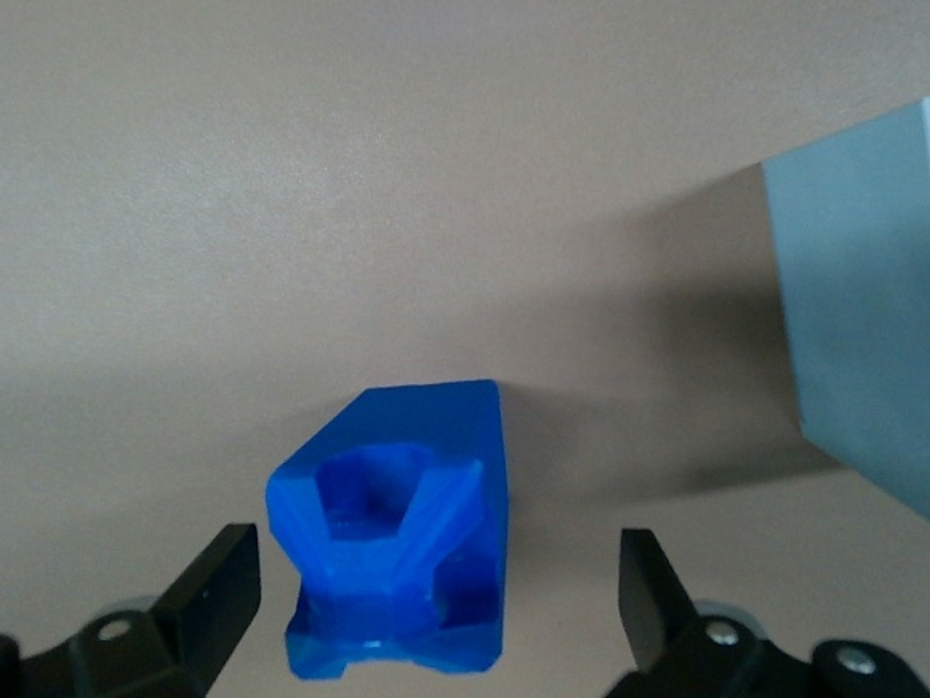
Operator: What lateral offset separates the grey cube at (898, 332) from the gripper's fingertips? (Unit: metres)
Robot: About 0.101 m to the right.
Operator: From the camera's perspective on the wrist, up or down to point at the grey cube at (898, 332)?
Robot: The gripper should go up.
